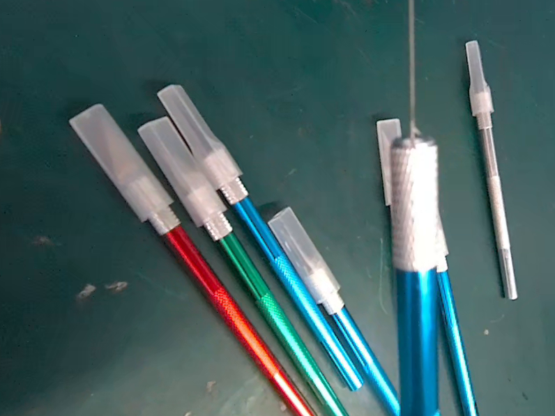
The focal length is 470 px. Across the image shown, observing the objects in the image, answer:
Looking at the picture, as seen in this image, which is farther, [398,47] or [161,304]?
[398,47]

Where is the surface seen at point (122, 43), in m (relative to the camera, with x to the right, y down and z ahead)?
(-0.054, -0.058, 0.195)

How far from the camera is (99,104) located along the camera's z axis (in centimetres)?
19.0

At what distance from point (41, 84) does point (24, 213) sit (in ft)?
0.135

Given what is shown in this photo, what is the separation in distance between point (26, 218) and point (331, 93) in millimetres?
121

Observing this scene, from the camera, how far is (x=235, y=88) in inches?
8.16

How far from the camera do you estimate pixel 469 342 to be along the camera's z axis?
23.6 centimetres

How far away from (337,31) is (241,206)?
92mm

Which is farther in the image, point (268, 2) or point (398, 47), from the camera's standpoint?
point (398, 47)

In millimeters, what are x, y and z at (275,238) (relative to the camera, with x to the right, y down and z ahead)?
(2, 12, 205)

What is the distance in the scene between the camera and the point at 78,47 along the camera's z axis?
0.627 ft

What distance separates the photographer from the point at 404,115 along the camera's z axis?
0.233 meters

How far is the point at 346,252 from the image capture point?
218 millimetres

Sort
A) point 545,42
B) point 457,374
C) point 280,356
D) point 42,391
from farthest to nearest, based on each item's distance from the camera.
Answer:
point 545,42, point 457,374, point 280,356, point 42,391

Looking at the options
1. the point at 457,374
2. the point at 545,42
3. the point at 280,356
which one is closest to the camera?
the point at 280,356

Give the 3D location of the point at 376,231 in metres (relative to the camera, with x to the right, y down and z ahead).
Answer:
(0.048, 0.011, 0.224)

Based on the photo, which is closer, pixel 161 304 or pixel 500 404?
pixel 161 304

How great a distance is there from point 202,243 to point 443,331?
0.124 meters

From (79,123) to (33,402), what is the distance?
8.5 centimetres

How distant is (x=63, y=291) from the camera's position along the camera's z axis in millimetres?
186

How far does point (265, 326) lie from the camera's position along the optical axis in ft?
0.673

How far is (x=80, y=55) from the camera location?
191 mm

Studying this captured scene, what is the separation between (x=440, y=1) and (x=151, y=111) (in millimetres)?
162
